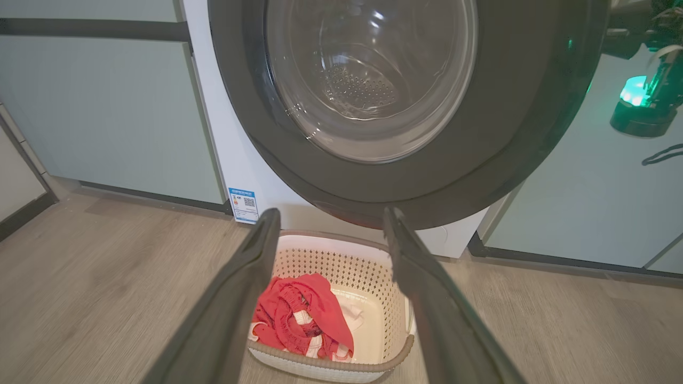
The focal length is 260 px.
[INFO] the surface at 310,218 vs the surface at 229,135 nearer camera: the surface at 229,135
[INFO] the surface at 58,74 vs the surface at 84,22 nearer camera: the surface at 84,22
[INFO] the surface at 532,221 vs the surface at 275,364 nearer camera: the surface at 275,364
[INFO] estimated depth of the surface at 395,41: 40.8 cm
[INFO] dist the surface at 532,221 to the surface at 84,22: 95.1 cm
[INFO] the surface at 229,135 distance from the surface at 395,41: 36.3 cm
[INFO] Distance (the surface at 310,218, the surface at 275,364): 31.3 cm
